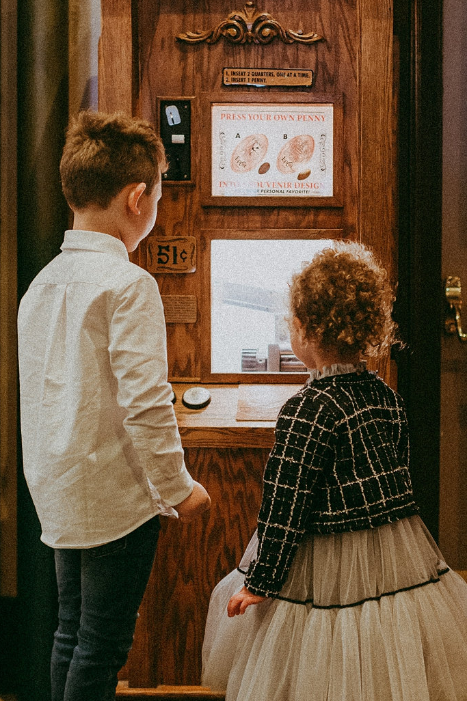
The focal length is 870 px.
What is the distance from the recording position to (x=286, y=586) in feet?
6.33

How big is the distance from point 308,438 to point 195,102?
1119 millimetres

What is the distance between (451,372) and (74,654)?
6.21 ft

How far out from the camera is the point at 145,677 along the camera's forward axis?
7.86ft

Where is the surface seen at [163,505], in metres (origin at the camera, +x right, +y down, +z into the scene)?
(-0.16, 0.35, 1.95)

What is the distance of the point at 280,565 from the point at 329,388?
406mm

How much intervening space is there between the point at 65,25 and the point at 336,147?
3.47 feet

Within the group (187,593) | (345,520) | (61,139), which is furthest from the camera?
(61,139)

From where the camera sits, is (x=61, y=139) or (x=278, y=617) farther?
(x=61, y=139)

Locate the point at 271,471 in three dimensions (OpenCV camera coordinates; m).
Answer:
(0.09, 0.27, 1.92)

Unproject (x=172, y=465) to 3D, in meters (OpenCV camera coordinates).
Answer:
(-0.13, 0.24, 1.84)

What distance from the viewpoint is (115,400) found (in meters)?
1.93

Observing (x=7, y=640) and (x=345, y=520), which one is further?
(x=7, y=640)

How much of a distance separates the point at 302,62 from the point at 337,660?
1624 mm

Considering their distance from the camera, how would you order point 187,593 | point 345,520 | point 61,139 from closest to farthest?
1. point 345,520
2. point 187,593
3. point 61,139

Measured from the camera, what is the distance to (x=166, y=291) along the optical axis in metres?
2.50

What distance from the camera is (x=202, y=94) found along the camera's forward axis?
249 cm

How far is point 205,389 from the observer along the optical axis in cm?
242

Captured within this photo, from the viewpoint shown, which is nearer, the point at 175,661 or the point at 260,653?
the point at 260,653

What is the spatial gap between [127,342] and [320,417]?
1.48ft

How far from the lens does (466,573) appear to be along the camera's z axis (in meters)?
3.29

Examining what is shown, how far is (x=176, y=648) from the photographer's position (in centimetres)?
240

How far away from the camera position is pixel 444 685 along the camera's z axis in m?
1.85
